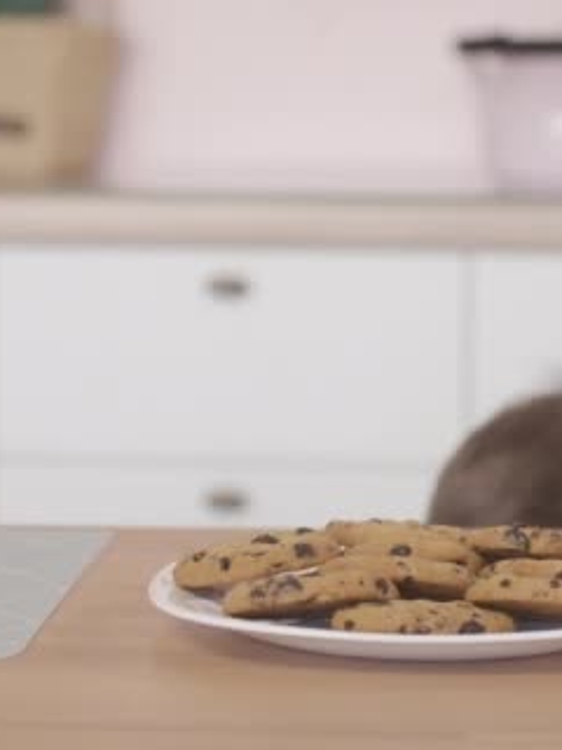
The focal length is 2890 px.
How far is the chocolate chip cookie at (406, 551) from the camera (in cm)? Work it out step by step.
Endpoints: (348, 546), (483, 563)
True size ≈ 7.9 cm
Size in pixels = sqrt((483 - 348)^2 + (563 - 546)^2) = 136 px
Distance = focal length * true size / size in pixels = 2890 * 7.9 / 136 = 167.9 cm
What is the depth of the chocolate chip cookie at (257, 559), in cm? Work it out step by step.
Endpoints: (174, 579), (333, 538)
True size ≈ 9.5 cm
Size in pixels = sqrt((333 - 174)^2 + (579 - 538)^2) = 164 px
Distance = focal length * true size / size in pixels = 2890 * 9.5 / 164 = 167.4 cm
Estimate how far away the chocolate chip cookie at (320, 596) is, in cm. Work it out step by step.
Endpoints: (221, 605), (394, 584)
True size ≈ 9.6 cm
Size in pixels = sqrt((394 - 221)^2 + (605 - 584)^2) = 174 px
Distance = focal length * true size / size in pixels = 2890 * 9.6 / 174 = 159.4 cm
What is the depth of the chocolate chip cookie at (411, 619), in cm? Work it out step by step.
Endpoints: (329, 618), (513, 618)
True size ≈ 10.0 cm
Size in pixels = 513 - 329 = 184 px
Distance = focal length * true size / size in pixels = 2890 * 10.0 / 184 = 157.1 cm
